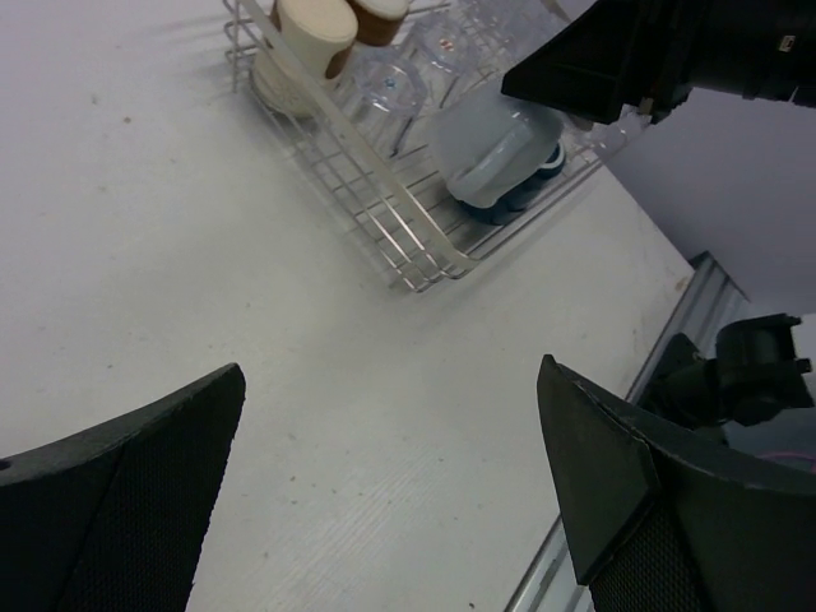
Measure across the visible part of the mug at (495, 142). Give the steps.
Real size ≈ 7.4 cm
Opposite edges: (462, 97), (523, 180)
Apparent size = √((523 - 462)² + (180 - 97)²) = 103 px
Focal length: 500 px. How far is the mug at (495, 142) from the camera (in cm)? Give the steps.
Depth = focal length · real size / apparent size = 500 · 7.4 / 103 = 35.9 cm
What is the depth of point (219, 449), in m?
0.127
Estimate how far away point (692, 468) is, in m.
0.072
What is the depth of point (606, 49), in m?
0.270
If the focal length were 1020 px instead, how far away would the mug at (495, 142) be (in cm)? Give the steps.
Depth = focal length · real size / apparent size = 1020 · 7.4 / 103 = 73.3 cm
